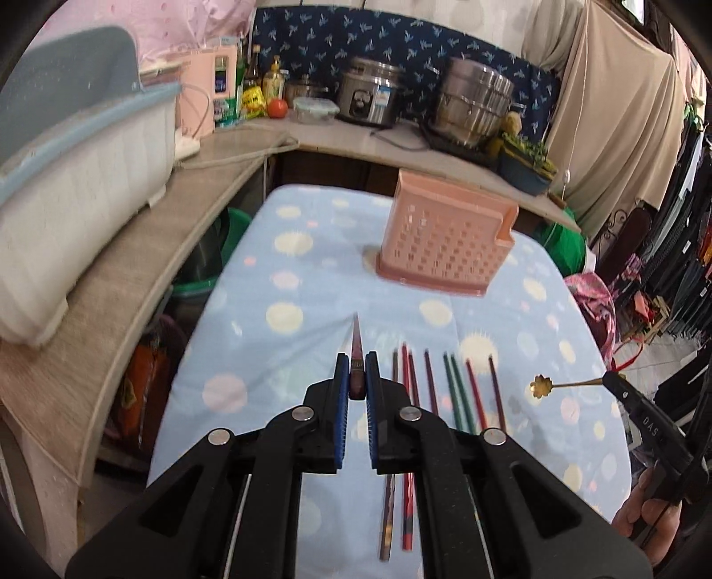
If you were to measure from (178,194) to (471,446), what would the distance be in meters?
0.474

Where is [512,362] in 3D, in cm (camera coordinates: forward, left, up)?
(33.3, -22.1, -10.4)

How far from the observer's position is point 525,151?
2.302ft

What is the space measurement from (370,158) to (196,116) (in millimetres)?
475

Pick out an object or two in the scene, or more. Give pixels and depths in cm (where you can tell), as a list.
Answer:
- gold flower-shaped spoon [540,385]
- dark red chopstick [356,343]
- desk [311,285]: 36.7 cm

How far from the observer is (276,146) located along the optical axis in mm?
546

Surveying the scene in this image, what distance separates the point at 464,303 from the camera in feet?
1.300

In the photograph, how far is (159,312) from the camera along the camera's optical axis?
0.455m

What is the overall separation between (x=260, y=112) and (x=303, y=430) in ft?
3.347

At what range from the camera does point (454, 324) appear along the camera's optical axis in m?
0.365

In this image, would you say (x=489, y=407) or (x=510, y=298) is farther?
(x=510, y=298)

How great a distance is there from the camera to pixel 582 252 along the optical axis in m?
0.946

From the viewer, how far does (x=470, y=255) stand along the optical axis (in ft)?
1.170

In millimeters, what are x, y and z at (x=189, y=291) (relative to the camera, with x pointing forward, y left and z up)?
(509, 358, -5)

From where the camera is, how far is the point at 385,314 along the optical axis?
1.165 feet

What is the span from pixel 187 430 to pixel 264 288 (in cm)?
20.4

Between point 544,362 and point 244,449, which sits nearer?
point 244,449

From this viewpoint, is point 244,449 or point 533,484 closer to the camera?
point 533,484
